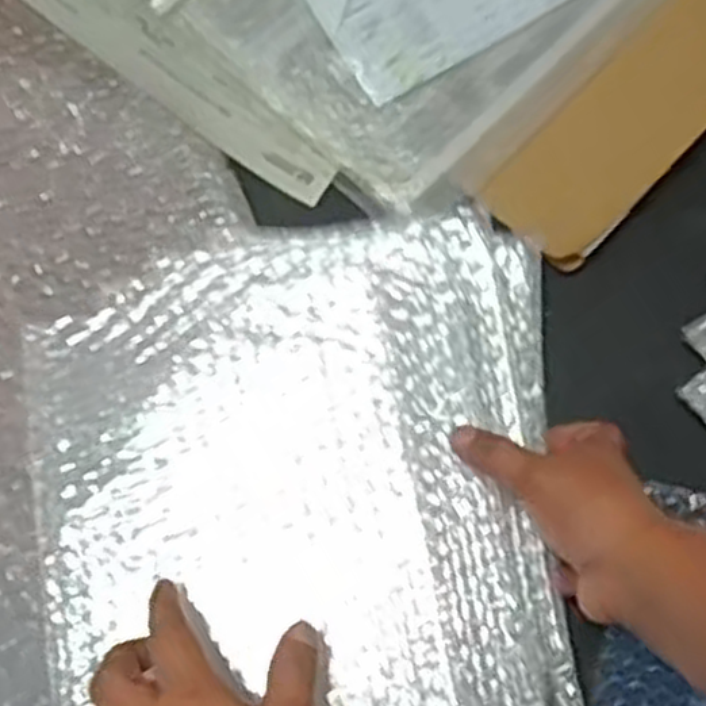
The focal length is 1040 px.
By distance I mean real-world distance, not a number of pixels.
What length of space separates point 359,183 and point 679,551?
315mm

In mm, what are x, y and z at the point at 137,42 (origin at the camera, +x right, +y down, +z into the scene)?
(-130, -188, 644)

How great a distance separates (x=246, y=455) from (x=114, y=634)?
4.13 inches

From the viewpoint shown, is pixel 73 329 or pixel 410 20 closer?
pixel 73 329

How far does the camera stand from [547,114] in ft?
2.117

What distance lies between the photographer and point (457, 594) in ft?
1.640

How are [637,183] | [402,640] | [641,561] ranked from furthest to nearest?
[637,183] > [402,640] > [641,561]

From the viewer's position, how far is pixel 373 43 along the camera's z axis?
65.0 cm

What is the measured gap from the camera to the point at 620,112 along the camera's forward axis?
64.0 cm

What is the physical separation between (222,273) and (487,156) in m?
0.191

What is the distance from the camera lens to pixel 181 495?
519 millimetres

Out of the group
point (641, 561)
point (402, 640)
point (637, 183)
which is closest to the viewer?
point (641, 561)

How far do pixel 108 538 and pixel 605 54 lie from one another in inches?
16.42

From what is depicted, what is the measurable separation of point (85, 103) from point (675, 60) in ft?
1.174

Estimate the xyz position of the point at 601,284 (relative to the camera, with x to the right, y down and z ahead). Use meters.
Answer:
(0.147, -0.040, 0.609)

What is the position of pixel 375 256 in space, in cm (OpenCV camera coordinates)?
(1.2, -5.1, 55.4)

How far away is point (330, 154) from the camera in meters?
0.637

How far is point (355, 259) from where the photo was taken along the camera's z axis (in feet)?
1.814

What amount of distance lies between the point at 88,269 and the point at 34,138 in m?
0.082

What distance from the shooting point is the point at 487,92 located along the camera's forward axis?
65.0 centimetres

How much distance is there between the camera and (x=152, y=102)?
0.629 meters

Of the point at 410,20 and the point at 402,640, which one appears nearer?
the point at 402,640
